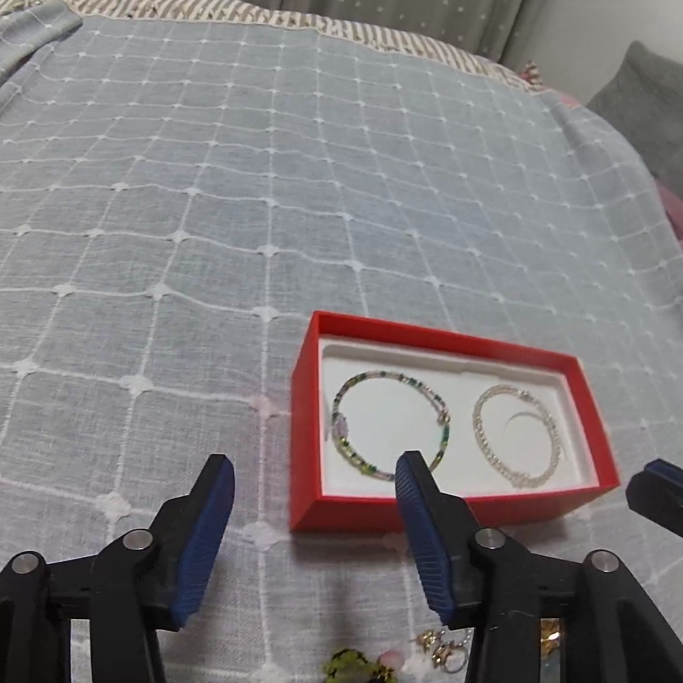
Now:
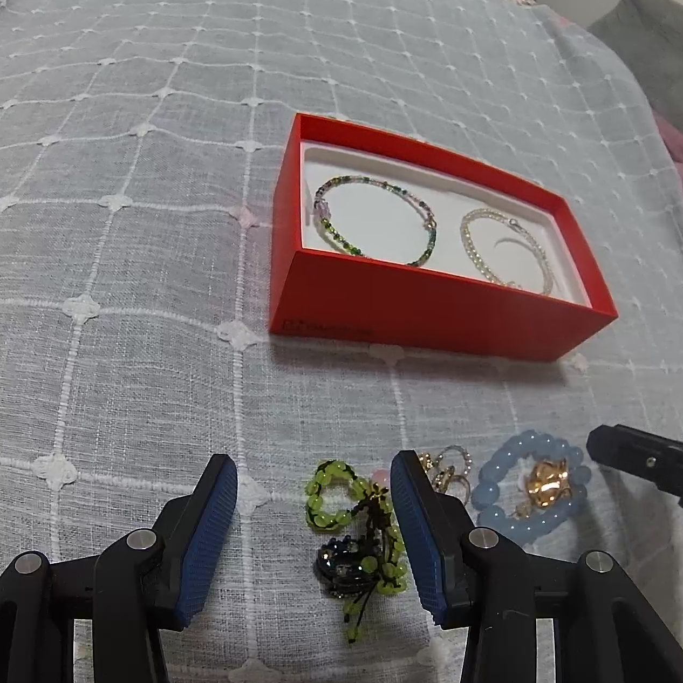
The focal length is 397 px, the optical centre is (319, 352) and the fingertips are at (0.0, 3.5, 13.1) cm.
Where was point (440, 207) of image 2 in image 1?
[454, 395]
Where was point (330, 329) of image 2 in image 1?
[347, 529]
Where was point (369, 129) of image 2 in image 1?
[386, 322]
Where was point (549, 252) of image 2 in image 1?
[559, 417]
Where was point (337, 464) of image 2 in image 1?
[350, 652]
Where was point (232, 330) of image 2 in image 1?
[255, 531]
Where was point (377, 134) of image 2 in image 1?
[394, 326]
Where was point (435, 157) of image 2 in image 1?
[450, 339]
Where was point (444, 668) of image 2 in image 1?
out of view
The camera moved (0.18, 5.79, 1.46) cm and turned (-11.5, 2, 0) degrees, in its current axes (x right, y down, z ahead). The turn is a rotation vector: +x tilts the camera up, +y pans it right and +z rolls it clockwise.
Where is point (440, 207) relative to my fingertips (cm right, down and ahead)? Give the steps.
Match in image 1: (454, 395)
Lens distortion: too large to triangulate
Depth by eye ≈ 19.2 cm
Right of the camera ≈ 6.4 cm
Down from the camera ≈ -7.6 cm
From the fingertips = (right, down, depth) - fingertips = (6.4, -7.6, 19.2) - (0.0, 3.5, 13.1) = (6.4, -11.1, 6.1) cm
Between the fingers? no
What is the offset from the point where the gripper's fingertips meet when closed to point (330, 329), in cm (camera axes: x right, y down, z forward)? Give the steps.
Match in image 1: (347, 529)
Lens distortion: too large to triangulate
Depth by eye ≈ 17.3 cm
Right of the camera = (x - centre x) * depth / focal length = (330 - 319) * 17.3 / 397 = 0.5 cm
Down from the camera = (y - centre y) * depth / focal length = (329 - 352) * 17.3 / 397 = -1.0 cm
From the fingertips = (right, down, depth) - fingertips = (0.5, -1.0, 17.3) - (0.0, 3.5, 13.1) = (0.5, -4.5, 4.2) cm
Between the fingers? no
